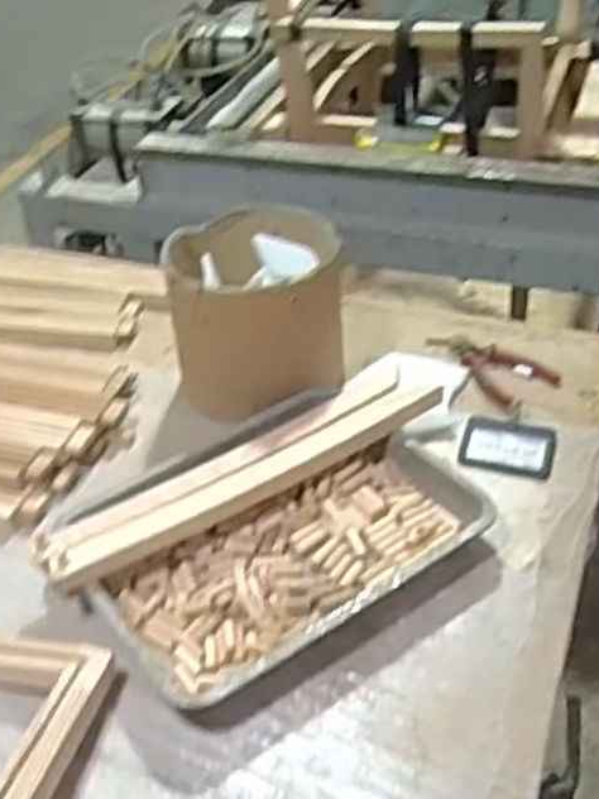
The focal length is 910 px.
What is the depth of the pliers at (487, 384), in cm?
117.1
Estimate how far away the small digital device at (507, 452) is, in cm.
105.5
